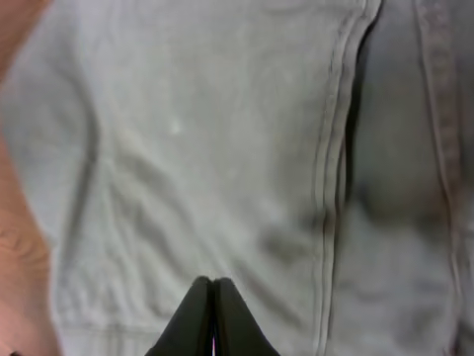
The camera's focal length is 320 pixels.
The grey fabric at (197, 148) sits 0.10 m from the gripper's fingertips.
